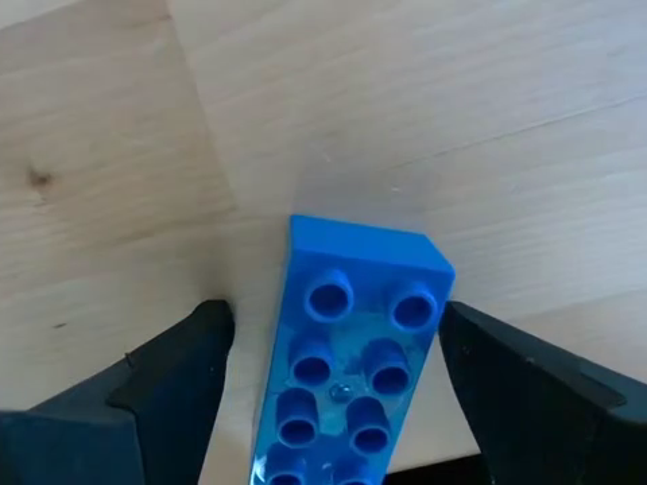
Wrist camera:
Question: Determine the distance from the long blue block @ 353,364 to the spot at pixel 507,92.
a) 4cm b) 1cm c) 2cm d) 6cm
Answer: d)

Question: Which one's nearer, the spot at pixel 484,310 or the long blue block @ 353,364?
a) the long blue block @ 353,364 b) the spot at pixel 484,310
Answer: a)

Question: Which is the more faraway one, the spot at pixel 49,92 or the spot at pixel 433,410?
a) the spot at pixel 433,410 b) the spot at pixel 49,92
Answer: a)

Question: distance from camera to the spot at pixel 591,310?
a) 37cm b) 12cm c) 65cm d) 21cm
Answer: b)

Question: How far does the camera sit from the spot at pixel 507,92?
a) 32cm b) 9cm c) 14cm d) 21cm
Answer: b)

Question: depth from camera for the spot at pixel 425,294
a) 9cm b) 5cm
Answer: a)

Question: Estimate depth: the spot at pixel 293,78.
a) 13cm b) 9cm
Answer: b)

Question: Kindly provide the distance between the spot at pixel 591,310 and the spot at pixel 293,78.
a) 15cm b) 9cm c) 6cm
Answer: b)

